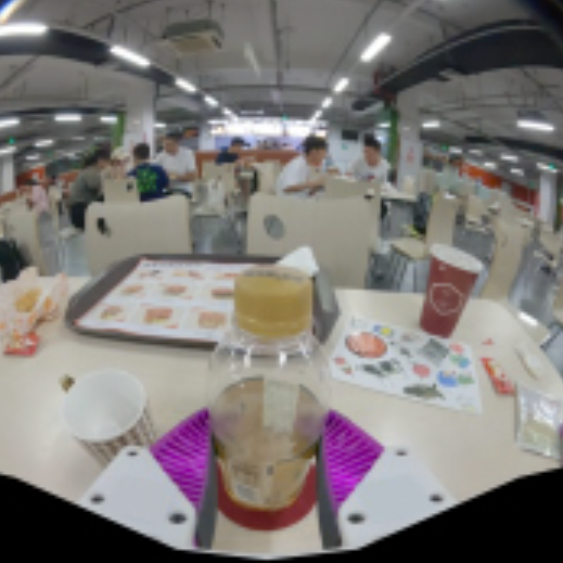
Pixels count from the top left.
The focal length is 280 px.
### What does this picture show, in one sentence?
It shows a gripper at a clear bottle on a cluttered table in a busy, cafeteria-like hall.

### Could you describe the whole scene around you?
A gripper with purple ribbed fingers is at a clear bottle with a yellowish cap, on a pale table that also holds a dark tray, cups, printed paper and some wrappers. Beyond the table are rows of light-coloured chairs, and several people are sitting in a large dining hall. Long bright lights hang from the ceiling.

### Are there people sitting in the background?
Yes, several people.

### From where this photo was taken, how far away is the printed placemat at x=408, y=356? Round it.
34cm.

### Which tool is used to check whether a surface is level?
A spirit level.

### Estimate depth: the white paper cup at x=105, y=411. Round it.
21cm.

